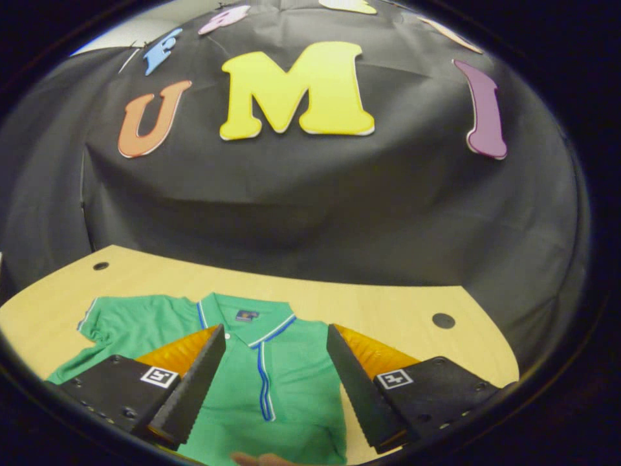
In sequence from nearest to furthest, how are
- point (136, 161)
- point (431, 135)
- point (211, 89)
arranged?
point (431, 135)
point (211, 89)
point (136, 161)

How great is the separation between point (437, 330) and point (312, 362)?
0.834 feet

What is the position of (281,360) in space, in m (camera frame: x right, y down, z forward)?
(-0.034, 0.201, 0.234)

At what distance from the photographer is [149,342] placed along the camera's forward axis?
0.659ft

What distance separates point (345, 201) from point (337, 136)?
15.1cm

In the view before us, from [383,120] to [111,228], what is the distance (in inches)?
39.46

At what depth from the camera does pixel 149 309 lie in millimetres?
268

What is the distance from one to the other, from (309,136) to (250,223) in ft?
0.868

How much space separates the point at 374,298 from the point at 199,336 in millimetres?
381

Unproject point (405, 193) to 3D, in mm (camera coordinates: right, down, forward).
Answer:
(199, -93, 387)

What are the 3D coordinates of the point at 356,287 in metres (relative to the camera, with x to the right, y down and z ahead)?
(0.109, 0.140, 0.456)

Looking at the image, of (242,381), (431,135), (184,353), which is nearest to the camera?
(184,353)

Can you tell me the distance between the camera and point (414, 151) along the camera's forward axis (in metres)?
0.338

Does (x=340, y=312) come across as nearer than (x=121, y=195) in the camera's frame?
Yes

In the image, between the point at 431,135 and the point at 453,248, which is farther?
the point at 453,248

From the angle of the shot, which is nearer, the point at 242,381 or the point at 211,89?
the point at 242,381

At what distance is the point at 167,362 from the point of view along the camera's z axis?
67 millimetres

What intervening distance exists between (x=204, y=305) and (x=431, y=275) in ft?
1.714

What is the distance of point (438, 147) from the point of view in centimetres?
32.1

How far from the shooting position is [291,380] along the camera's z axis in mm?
201

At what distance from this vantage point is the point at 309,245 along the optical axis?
1.573ft

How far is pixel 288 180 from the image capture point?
415mm

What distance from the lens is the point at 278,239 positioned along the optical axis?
0.483m
